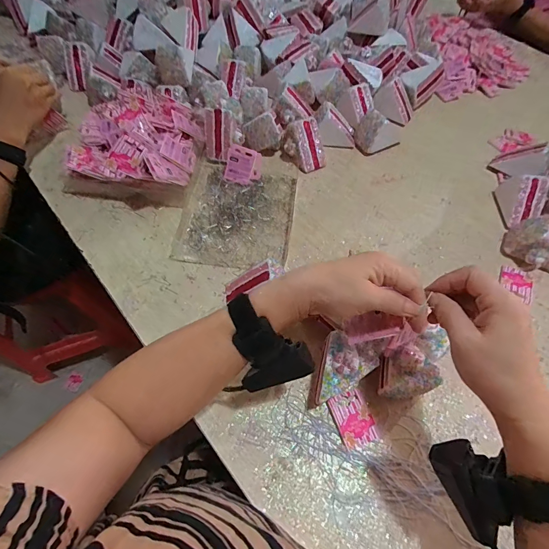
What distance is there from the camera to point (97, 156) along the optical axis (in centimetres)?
53.8

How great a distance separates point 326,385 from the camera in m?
0.376

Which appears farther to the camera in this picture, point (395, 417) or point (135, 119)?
point (135, 119)

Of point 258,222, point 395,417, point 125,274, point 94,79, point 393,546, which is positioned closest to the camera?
point 393,546

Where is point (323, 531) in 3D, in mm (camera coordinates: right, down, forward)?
(52, 273, 353)

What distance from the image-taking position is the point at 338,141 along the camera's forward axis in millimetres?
630

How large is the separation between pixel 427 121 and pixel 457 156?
0.111m

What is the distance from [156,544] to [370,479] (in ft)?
0.856

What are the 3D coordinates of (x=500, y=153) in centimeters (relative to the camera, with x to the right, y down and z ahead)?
(43.4, -23.2, 63.9)

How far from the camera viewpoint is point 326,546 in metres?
0.347

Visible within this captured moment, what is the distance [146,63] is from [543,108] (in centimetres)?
85.6

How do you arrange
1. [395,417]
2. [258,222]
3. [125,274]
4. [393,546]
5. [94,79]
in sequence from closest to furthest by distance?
[393,546]
[395,417]
[125,274]
[258,222]
[94,79]

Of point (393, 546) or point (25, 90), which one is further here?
point (25, 90)

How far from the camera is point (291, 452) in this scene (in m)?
0.386

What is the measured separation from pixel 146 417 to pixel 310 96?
2.086 feet

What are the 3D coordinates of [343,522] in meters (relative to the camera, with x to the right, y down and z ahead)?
(0.075, 0.267, 0.358)

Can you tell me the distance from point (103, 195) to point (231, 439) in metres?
0.432

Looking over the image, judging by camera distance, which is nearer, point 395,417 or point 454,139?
point 395,417

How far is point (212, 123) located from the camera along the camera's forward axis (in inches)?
22.09

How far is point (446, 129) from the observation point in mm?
688

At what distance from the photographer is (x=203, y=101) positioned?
25.07 inches

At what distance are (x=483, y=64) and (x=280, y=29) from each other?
1.560 feet

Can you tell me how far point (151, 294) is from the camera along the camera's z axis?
477mm
